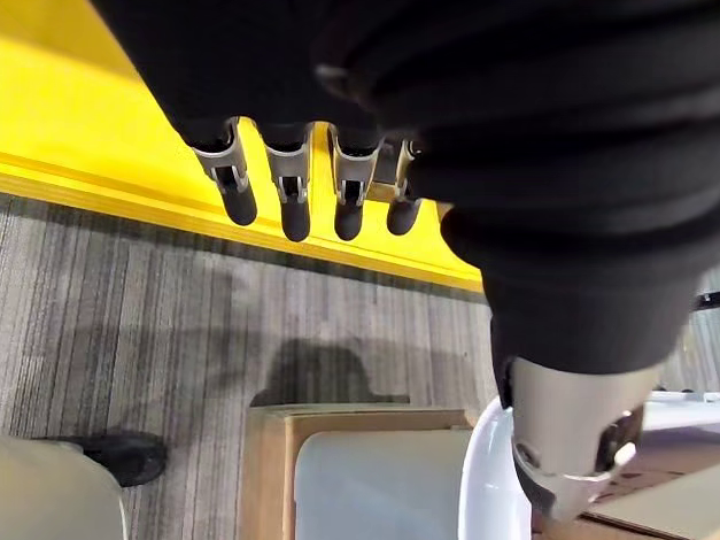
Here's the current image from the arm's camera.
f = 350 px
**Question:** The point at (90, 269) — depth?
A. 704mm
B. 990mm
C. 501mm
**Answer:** C.

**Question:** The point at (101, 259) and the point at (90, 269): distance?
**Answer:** 20mm.

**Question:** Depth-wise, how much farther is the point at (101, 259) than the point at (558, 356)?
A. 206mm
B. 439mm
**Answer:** B.

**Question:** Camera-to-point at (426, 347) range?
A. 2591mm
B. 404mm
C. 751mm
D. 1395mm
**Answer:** C.

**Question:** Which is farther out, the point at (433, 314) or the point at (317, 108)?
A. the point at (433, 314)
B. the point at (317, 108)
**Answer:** A.

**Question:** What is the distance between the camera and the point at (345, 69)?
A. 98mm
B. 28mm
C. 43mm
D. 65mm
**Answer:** D.

